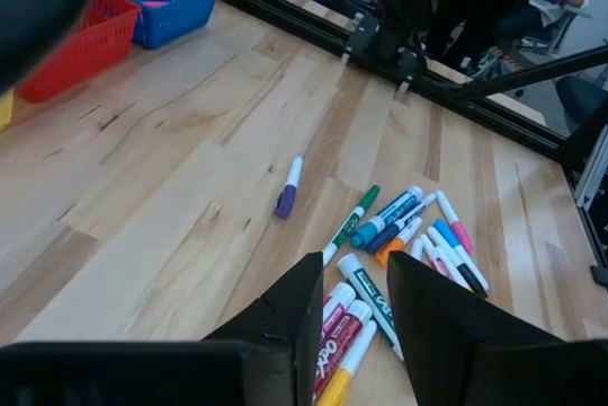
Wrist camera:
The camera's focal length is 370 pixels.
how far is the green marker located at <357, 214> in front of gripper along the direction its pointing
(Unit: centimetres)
24.0 cm.
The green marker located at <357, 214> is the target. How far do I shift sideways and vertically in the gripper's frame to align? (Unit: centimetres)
2.0 cm to the right, then 7.6 cm down.
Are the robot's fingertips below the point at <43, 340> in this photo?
No.
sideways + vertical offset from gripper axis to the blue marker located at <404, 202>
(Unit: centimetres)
7.3 cm to the right, then 7.3 cm down.
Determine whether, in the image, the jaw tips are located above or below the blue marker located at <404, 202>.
Below.
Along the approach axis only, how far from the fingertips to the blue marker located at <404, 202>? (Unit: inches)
10.6 in.
